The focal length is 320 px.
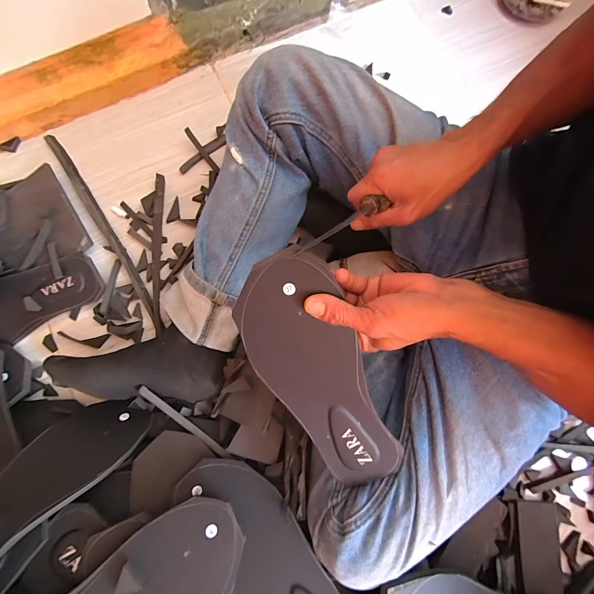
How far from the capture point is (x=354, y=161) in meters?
0.37

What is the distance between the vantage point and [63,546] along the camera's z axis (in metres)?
0.32

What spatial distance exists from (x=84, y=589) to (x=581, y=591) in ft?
1.92

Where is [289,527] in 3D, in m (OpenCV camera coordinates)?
(-0.008, 0.250, 0.343)

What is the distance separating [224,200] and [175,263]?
0.14 m

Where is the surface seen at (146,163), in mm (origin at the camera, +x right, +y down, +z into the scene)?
(-248, -221, 522)

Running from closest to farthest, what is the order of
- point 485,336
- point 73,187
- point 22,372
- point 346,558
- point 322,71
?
1. point 485,336
2. point 346,558
3. point 322,71
4. point 22,372
5. point 73,187

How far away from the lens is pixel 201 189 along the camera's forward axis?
1.676 ft

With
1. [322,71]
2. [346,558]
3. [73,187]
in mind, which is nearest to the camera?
[346,558]

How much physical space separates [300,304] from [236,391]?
0.625 feet

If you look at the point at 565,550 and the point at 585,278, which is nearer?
the point at 585,278

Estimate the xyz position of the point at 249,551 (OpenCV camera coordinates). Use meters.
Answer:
(-0.048, 0.260, 0.322)

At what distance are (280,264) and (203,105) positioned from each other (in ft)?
1.45

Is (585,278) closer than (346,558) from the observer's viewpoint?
Yes

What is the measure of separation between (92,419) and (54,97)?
505 millimetres

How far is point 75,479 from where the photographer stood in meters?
0.34

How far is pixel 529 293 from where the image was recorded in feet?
1.06

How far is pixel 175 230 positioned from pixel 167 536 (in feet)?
1.30

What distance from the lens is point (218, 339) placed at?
16.46 inches

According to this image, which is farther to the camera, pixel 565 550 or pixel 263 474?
pixel 565 550

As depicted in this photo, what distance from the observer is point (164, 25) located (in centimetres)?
51.7

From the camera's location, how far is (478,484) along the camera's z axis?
33.0cm

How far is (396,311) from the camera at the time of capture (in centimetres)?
25.1
